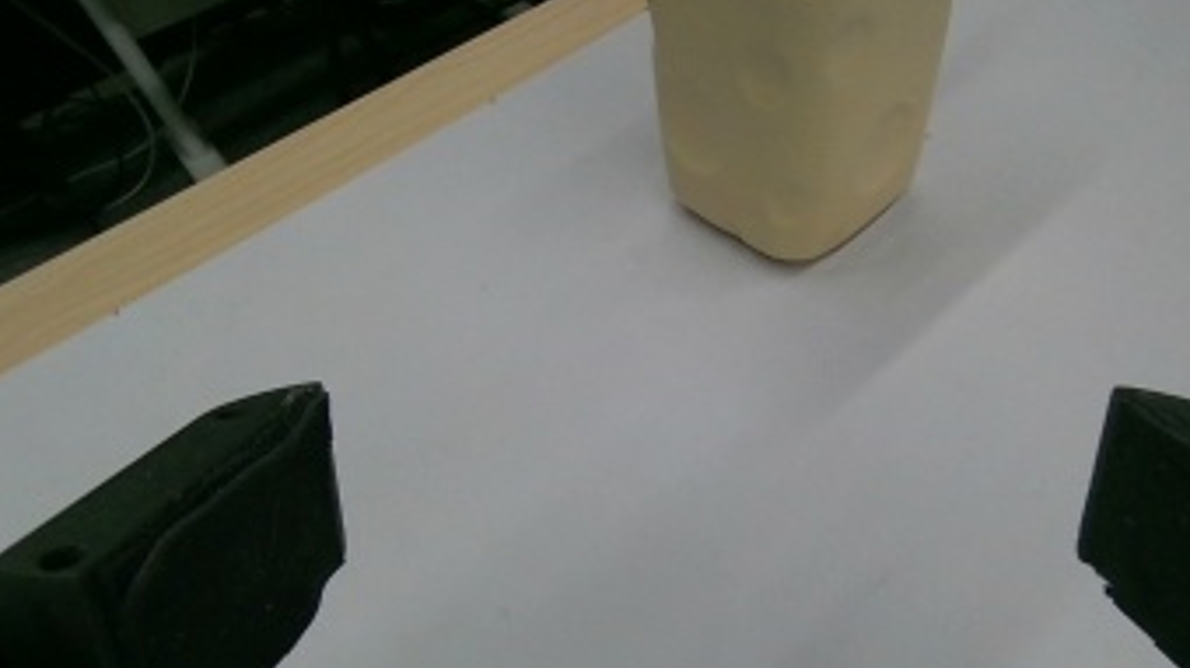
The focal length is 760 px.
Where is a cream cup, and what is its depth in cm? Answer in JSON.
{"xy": [803, 110], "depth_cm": 23.2}
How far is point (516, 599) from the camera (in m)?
0.22
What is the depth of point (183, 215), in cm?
38.4
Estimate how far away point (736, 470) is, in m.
0.24
